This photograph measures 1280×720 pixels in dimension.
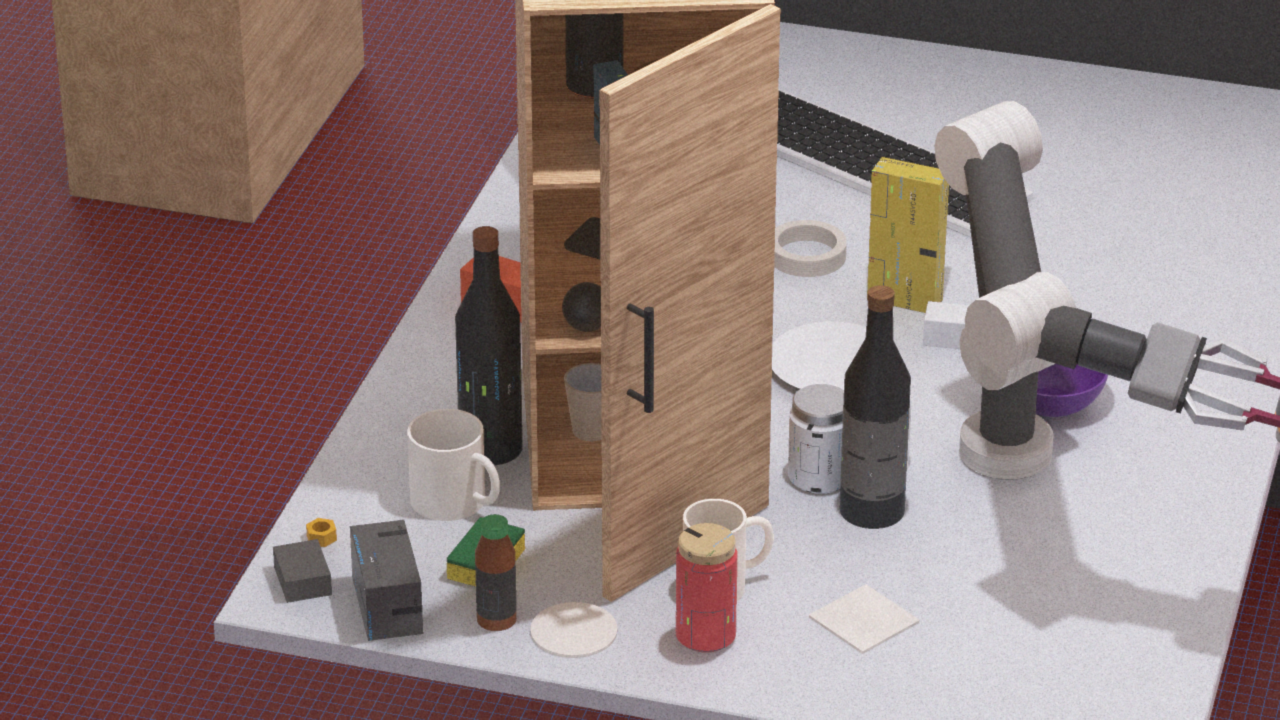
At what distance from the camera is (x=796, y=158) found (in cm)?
520.4

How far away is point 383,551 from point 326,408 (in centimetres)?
162.8

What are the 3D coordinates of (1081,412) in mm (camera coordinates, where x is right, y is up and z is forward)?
(535, -64, 4720)

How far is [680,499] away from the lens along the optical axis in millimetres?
4417

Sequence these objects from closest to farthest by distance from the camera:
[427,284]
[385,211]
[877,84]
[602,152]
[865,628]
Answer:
[602,152] < [865,628] < [427,284] < [877,84] < [385,211]

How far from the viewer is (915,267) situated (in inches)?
191.91

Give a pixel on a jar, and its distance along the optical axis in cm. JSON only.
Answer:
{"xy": [706, 587], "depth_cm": 426.8}

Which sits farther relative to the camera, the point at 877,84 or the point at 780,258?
the point at 877,84

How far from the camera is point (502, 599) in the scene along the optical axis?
433.4 centimetres

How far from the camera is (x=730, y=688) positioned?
4271 mm

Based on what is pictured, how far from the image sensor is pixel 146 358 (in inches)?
239.53

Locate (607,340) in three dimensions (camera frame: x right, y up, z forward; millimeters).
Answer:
(-35, 21, 4206)

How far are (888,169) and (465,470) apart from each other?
70.5cm

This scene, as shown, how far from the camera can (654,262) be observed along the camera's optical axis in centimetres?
420.6

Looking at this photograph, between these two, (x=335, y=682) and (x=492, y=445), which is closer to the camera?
(x=492, y=445)

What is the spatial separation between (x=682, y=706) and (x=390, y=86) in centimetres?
273.6

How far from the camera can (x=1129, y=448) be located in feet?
15.278

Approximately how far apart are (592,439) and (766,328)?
34.3 centimetres
